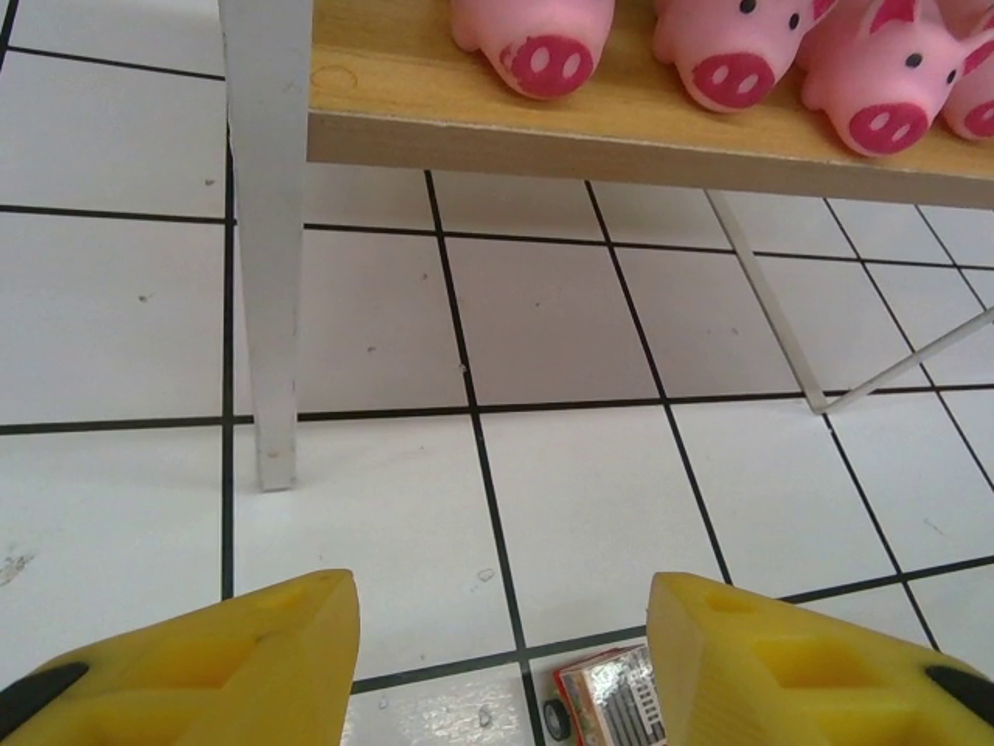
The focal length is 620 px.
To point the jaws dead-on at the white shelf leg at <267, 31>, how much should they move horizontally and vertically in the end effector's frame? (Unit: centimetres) left: 3.3, up: 7.8
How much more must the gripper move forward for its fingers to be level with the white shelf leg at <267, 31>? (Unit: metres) 0.027
